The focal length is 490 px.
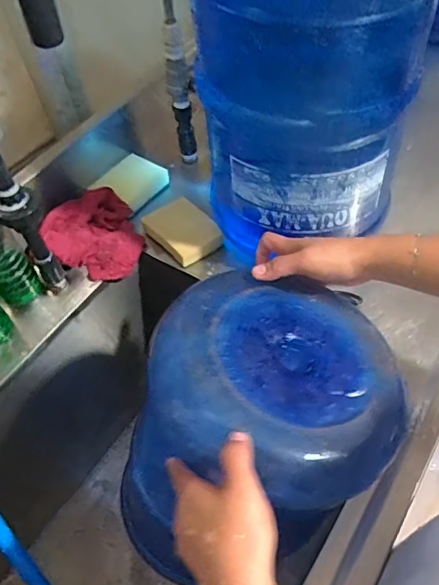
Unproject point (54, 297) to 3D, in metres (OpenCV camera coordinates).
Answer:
(-0.230, 0.011, 0.713)

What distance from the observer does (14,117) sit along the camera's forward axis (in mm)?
798

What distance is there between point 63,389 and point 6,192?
43.4cm

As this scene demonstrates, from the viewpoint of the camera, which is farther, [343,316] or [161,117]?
[161,117]

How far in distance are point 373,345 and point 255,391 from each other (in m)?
0.150

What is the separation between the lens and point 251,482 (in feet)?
1.068

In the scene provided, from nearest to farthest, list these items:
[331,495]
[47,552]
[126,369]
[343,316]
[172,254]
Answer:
1. [331,495]
2. [343,316]
3. [172,254]
4. [47,552]
5. [126,369]

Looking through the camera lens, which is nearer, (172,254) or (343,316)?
(343,316)

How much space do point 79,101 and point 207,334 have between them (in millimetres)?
562

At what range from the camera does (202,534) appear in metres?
0.318

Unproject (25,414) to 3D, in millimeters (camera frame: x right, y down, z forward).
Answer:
(-337, 216, 866)

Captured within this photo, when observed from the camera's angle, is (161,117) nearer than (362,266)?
No

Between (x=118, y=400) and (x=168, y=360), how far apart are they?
1.798 feet

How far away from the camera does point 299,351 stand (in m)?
0.456

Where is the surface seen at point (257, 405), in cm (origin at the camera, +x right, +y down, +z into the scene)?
(3.2, 9.5, 39.3)

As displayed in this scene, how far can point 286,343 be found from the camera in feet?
1.505

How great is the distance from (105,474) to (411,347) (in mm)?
595

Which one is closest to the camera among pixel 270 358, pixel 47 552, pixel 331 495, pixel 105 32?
pixel 331 495

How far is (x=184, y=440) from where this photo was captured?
0.393m

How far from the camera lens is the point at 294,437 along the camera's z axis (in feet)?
1.264

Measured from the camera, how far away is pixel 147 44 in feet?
3.370

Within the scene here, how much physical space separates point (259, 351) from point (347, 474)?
0.133m

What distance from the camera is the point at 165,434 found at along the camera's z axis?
41.7 centimetres
